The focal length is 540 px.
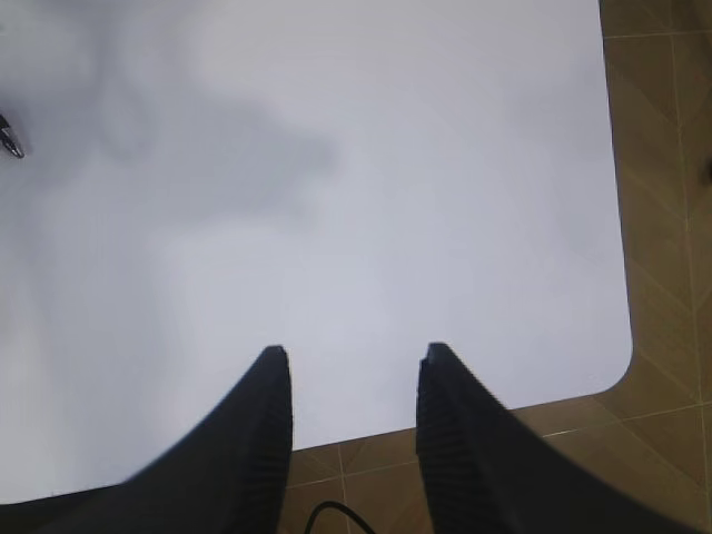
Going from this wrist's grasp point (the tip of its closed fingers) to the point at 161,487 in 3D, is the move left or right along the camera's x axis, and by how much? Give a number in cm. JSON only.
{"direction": "left", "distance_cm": 2.3}

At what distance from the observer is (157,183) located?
1.022 feet

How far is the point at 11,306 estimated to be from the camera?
0.300 m

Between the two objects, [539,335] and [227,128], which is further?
[539,335]

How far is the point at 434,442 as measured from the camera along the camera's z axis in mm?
103

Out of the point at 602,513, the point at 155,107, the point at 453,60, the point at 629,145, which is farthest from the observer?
the point at 629,145

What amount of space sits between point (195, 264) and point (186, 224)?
0.024 m

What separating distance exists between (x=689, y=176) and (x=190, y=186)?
111.5cm

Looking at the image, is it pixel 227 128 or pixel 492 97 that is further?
pixel 492 97

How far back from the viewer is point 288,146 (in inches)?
12.72

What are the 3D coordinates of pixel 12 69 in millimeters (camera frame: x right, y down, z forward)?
(-187, -95, 297)

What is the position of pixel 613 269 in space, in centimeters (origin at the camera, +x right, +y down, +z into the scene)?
(16.8, 1.6, 36.1)

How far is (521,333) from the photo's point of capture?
0.353m

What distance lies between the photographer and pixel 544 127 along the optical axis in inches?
13.78

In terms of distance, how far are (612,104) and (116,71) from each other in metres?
1.022

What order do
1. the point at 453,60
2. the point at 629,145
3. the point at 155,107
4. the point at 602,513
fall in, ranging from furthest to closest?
the point at 629,145 > the point at 453,60 > the point at 155,107 > the point at 602,513

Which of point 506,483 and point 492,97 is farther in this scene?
point 492,97

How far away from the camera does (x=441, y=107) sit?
1.109 ft

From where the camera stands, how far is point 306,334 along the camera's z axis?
0.329m

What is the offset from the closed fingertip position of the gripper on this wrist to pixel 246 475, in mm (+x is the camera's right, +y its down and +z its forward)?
(-14, 5, -49)

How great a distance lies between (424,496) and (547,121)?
901 mm

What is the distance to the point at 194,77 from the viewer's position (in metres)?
0.313

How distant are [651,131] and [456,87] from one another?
933mm

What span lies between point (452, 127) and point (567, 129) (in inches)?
3.05

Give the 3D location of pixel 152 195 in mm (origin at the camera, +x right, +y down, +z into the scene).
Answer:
(-117, -29, 311)

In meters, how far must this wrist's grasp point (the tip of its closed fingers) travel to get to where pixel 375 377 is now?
0.224

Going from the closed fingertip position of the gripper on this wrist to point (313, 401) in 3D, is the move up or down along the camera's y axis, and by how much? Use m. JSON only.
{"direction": "down", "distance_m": 0.069}
